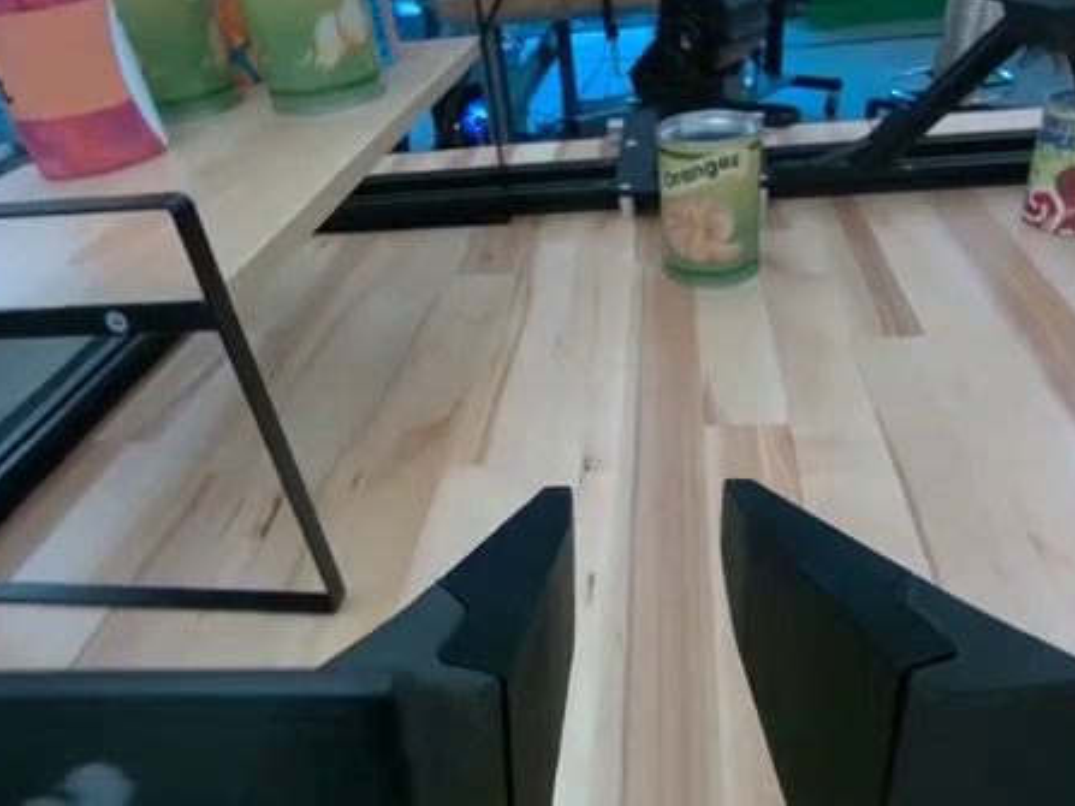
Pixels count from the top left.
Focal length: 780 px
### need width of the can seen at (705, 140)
About 63 mm.

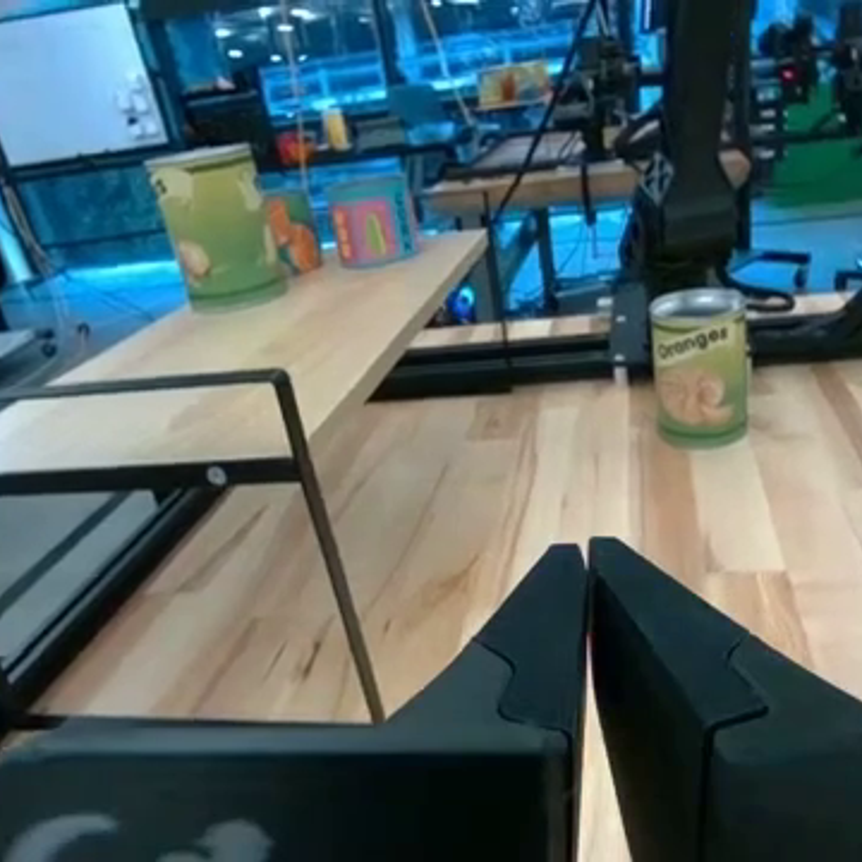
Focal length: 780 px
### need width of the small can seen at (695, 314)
About 65 mm.

